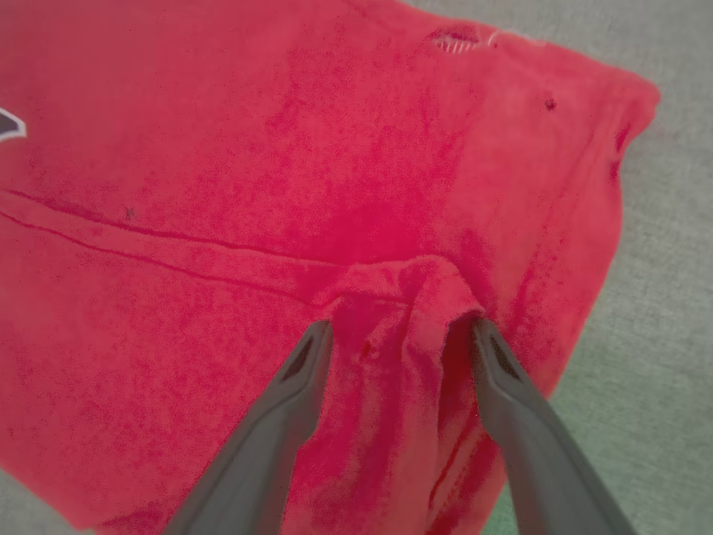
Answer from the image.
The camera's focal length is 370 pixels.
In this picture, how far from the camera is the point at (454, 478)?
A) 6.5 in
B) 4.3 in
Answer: B) 4.3 in
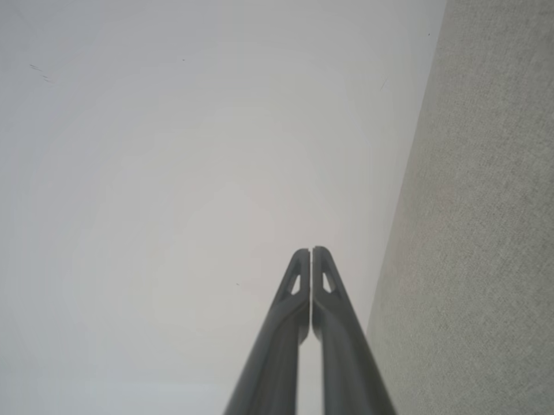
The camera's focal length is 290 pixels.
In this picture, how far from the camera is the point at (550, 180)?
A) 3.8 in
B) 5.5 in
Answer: B) 5.5 in
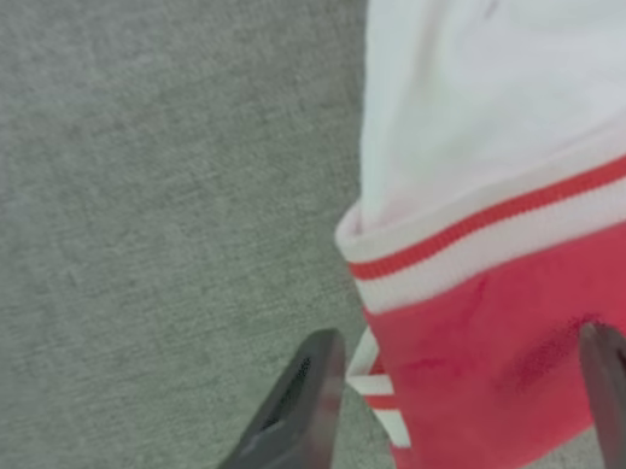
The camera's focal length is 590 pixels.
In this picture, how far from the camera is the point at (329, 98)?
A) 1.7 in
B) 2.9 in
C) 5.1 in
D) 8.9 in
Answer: C) 5.1 in
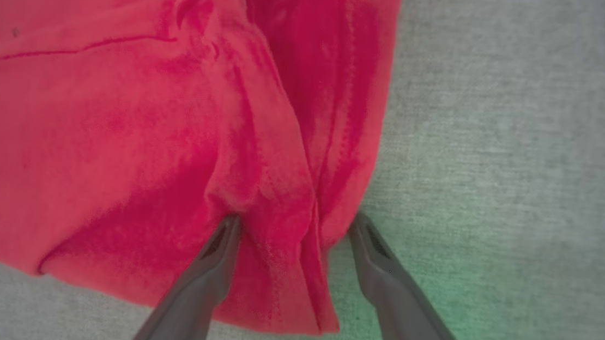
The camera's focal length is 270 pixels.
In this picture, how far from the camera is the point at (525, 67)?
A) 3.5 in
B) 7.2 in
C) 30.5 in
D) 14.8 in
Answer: A) 3.5 in
